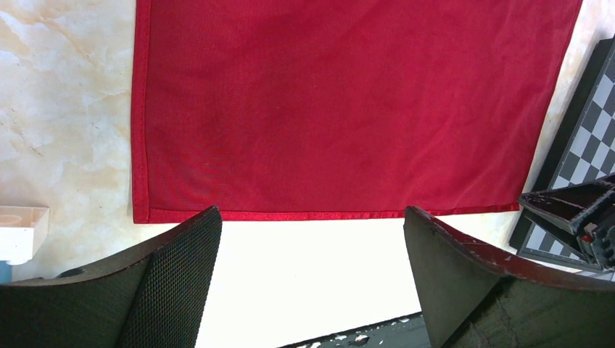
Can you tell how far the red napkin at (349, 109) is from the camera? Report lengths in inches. ~10.7in
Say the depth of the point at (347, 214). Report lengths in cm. ~30.0cm
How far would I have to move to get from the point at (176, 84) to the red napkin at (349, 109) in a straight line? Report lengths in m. ~0.138m
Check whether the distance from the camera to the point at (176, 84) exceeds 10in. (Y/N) N
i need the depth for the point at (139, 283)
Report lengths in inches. ~3.1in
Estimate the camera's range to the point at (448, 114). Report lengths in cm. ~32.8cm
